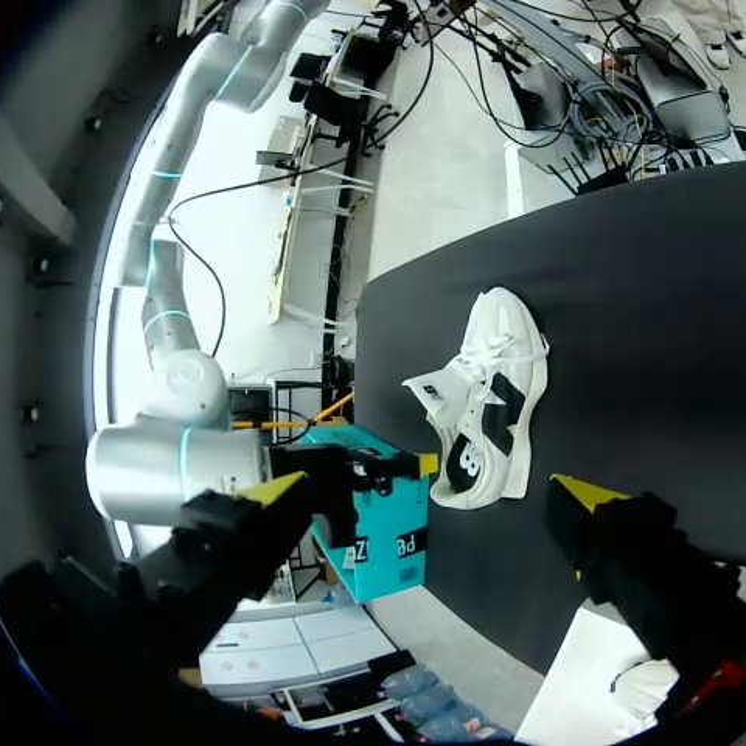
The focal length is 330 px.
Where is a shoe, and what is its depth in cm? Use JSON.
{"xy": [482, 401], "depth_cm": 37.0}
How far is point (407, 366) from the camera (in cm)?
67.5
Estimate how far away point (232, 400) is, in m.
2.522
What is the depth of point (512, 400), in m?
0.380
